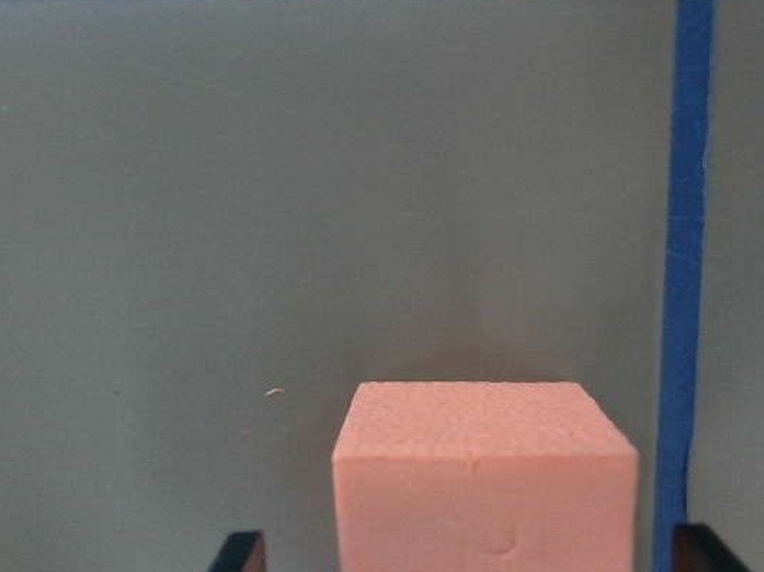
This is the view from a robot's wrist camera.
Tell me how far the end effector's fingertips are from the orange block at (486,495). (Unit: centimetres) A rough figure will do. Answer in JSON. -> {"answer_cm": 4}
